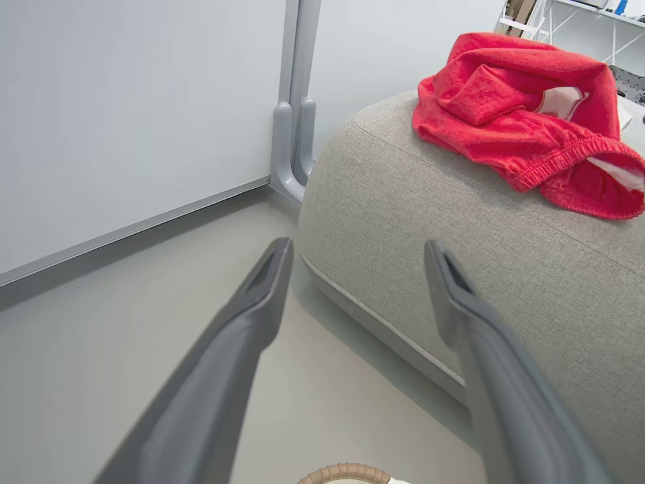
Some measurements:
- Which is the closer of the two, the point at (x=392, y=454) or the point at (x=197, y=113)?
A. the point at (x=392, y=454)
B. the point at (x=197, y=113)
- A.
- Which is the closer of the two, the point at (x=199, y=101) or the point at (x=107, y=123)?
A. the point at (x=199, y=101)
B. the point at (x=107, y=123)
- B.
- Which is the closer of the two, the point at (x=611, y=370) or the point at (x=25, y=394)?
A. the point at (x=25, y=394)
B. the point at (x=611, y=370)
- B.
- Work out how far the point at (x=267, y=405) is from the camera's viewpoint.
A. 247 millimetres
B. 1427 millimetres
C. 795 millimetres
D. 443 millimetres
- D.
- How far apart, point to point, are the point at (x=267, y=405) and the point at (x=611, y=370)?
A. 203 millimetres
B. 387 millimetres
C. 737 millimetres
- B.
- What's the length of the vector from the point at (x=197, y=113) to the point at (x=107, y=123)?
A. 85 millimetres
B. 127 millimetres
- B.
